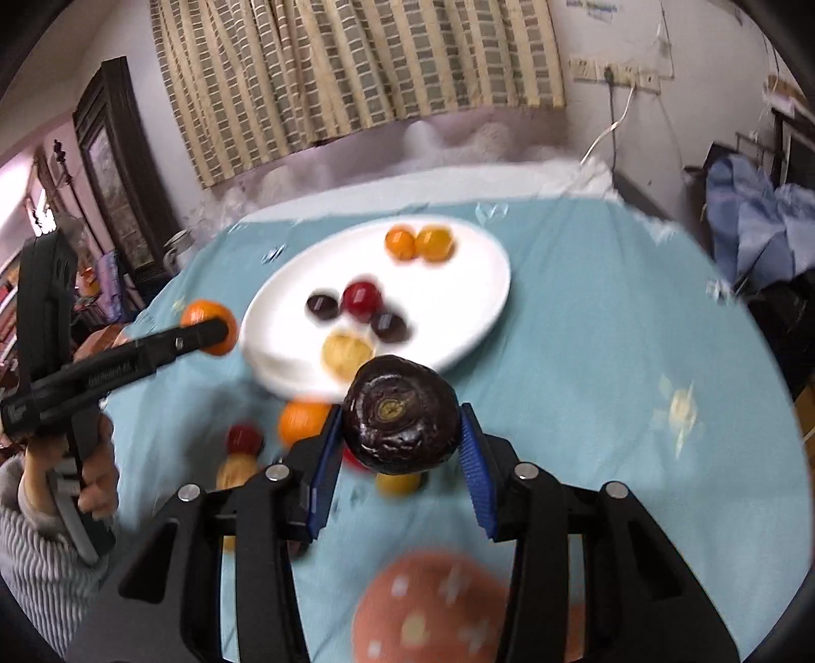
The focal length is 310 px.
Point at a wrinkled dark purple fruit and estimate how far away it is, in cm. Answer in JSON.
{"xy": [324, 307], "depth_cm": 28.2}
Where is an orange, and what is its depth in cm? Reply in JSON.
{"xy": [202, 309], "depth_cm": 18.3}
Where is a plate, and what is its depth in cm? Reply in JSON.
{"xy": [451, 302], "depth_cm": 27.6}
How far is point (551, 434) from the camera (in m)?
0.164
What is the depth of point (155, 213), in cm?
112.6
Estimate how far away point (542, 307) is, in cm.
23.7
